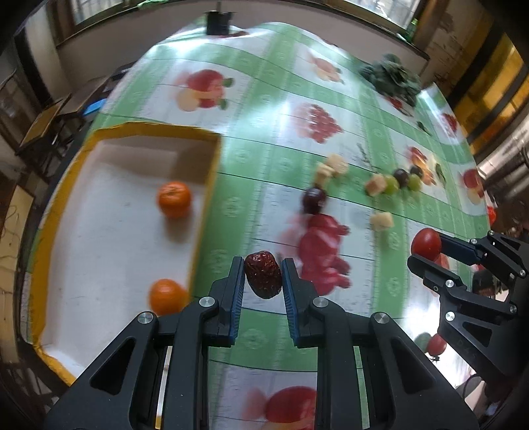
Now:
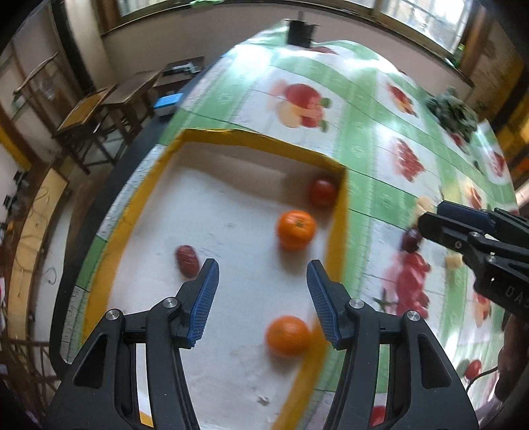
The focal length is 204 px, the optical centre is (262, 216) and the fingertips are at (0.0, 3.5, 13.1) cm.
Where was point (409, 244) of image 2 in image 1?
[311, 205]
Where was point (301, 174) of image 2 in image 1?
[188, 150]
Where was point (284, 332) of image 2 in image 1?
[159, 292]
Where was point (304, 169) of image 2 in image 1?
[190, 145]
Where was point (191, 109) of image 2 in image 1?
[108, 111]
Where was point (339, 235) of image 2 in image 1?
[206, 198]
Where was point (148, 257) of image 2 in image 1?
[72, 240]
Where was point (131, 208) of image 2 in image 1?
[57, 202]
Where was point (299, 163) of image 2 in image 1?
[184, 140]
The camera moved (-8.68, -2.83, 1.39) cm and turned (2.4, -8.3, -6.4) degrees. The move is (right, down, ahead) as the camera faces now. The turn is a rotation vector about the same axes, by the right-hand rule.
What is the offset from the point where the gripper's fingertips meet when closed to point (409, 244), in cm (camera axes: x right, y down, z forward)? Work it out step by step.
In image 1: (311, 205)
Lens distortion: too large to triangulate
Estimated depth ≈ 18.1 cm
Right of the camera ≈ 16.3 cm
Down from the camera ≈ 3.1 cm
From the fingertips = (right, down, depth) - fingertips = (16.3, 3.1, 18.1) - (0.0, 3.5, 13.1) = (16.3, -0.4, 5.0) cm
Would closing now pinch that exact spot? no
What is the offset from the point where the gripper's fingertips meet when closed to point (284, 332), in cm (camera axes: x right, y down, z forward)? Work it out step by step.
In image 1: (159, 292)
Lens distortion: too large to triangulate
Estimated depth ≈ 13.5 cm
Right of the camera ≈ 1.7 cm
Down from the camera ≈ 8.7 cm
From the fingertips = (right, down, depth) - fingertips = (1.7, 8.7, 13.5) - (0.0, 3.5, 13.1) = (1.7, 5.2, 0.4) cm
Would closing now pinch that exact spot? no
